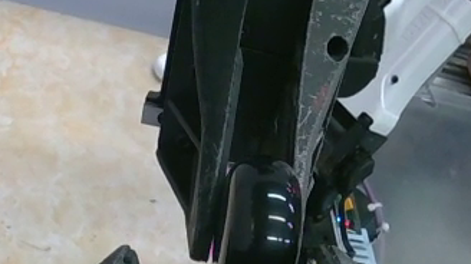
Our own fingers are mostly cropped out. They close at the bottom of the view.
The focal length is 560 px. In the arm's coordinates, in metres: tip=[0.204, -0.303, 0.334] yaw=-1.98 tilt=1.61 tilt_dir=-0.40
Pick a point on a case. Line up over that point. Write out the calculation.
Case: at (257, 238)
Going straight down, the gripper lands at: (229, 261)
Offset right in the picture ~ 0.005 m
Offset up in the picture ~ -0.001 m
Picture right, in the arm's axes = (cos(yaw), sin(yaw)) = (cos(-1.98), sin(-1.98)) = (-0.398, -0.917)
Picture up, in the arm's axes = (-sin(yaw), cos(yaw)) = (0.917, -0.398)
Move = offset right * picture right + offset up * picture up = 0.005 * (-0.398, -0.917) + (-0.001) * (0.917, -0.398) = (-0.003, -0.004) m
New position = tip + move = (0.204, -0.303) + (-0.003, -0.004) = (0.201, -0.307) m
Distance to move = sqrt((-0.003)**2 + (-0.004)**2) = 0.005 m
Lined up to begin with (within 0.02 m)? 0.005 < 0.02, so yes
